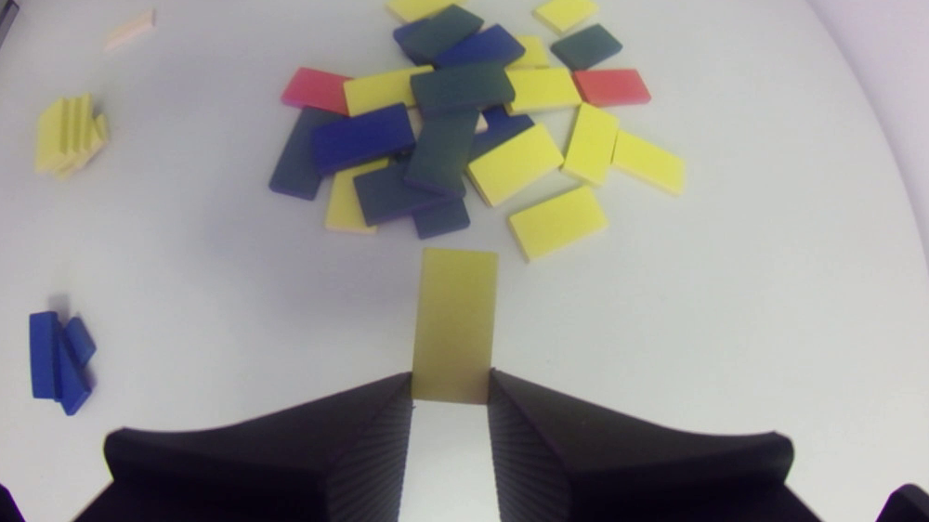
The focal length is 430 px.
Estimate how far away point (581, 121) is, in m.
0.19
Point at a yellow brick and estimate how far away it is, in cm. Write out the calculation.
Position in the image: (456, 299)
Endpoints: (449, 400), (460, 251)
Apparent size = √((460 - 449)² + (400 - 251)²) = 149 px
Actual size ≈ 4.8 cm
Distance from the camera = focal length × actual size / apparent size = 430 × 4.8 / 149 = 13.9 cm
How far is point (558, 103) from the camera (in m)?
0.19
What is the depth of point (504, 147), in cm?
17.6
